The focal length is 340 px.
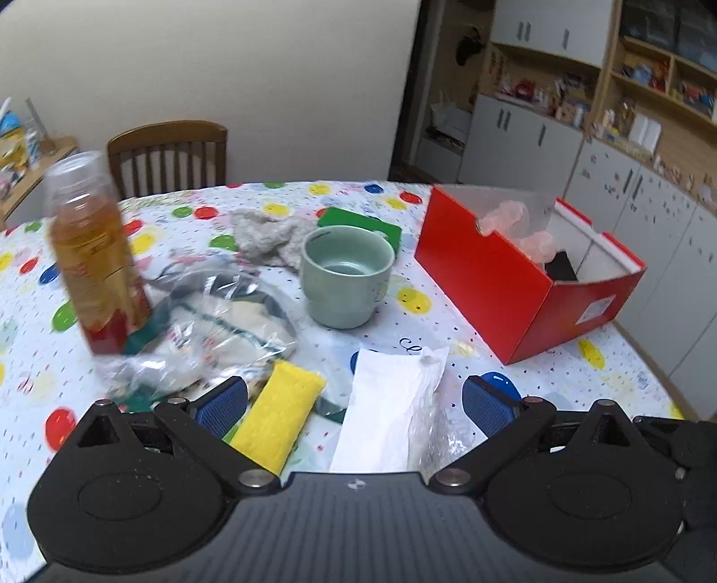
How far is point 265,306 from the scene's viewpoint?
28.8cm

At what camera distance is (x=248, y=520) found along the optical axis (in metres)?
0.045

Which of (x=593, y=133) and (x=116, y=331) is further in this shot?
(x=593, y=133)

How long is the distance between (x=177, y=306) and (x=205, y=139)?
35.60 inches

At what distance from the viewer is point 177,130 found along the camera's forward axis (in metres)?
0.889

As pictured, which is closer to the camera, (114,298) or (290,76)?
(114,298)

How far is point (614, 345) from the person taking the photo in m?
0.356

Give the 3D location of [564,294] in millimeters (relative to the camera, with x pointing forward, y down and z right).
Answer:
(257, -3, 186)

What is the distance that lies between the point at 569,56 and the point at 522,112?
0.568m

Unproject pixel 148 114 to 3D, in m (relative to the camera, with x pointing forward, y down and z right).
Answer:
(0.837, -0.611, -0.688)

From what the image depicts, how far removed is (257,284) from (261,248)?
12.3 centimetres

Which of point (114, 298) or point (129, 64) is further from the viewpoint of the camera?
point (129, 64)

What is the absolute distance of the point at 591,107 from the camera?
4.751ft

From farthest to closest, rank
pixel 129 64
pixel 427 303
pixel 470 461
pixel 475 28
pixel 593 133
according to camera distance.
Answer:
pixel 475 28
pixel 593 133
pixel 129 64
pixel 427 303
pixel 470 461

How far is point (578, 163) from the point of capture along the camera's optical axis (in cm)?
154.2

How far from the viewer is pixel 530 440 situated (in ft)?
0.217

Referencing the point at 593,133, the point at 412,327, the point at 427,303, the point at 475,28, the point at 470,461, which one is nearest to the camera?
the point at 470,461

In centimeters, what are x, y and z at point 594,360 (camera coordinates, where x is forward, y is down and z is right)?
(33.1, 7.7, 29.5)

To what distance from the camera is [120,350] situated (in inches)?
8.22

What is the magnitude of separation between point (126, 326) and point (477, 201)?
42.5 centimetres

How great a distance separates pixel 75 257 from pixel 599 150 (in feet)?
7.066

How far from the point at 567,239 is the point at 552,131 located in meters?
1.742

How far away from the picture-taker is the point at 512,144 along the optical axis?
1952mm
